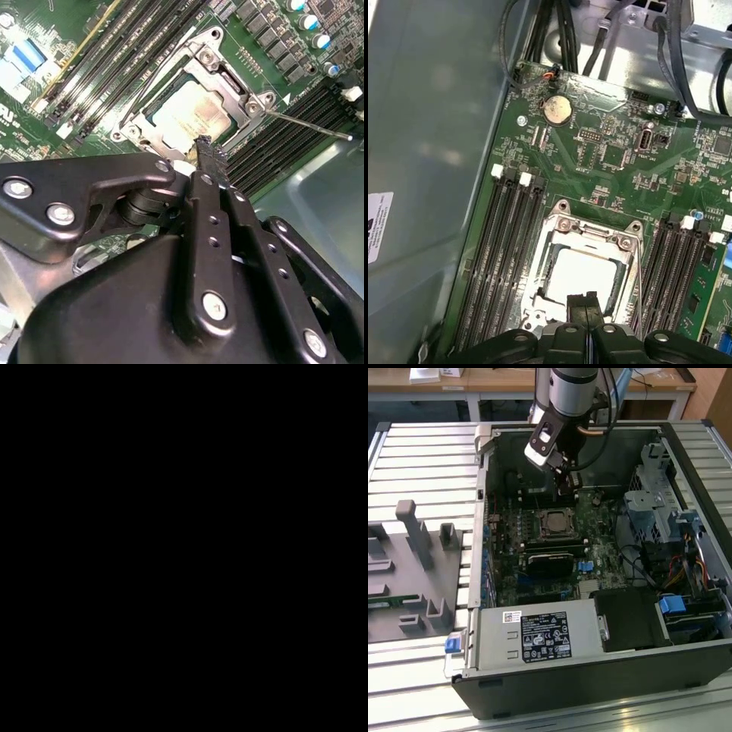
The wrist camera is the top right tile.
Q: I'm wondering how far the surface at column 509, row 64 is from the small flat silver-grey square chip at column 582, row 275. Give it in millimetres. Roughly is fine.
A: 158mm
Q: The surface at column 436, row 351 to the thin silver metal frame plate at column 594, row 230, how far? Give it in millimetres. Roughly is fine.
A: Around 152mm.
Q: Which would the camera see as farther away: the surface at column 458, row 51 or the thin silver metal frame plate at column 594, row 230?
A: The farther one is the thin silver metal frame plate at column 594, row 230.
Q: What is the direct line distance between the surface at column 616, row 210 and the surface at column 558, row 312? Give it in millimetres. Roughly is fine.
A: Just about 85mm.
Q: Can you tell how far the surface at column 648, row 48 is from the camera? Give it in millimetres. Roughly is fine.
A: It's 229mm away.
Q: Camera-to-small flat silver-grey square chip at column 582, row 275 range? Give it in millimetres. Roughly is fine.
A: 212mm from the camera.
